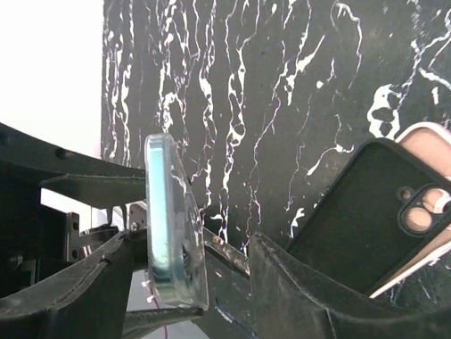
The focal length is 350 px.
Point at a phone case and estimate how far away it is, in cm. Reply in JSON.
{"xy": [358, 237], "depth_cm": 27.1}
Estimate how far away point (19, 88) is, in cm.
63.2
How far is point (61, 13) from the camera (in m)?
0.626
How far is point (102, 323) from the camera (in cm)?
9.8
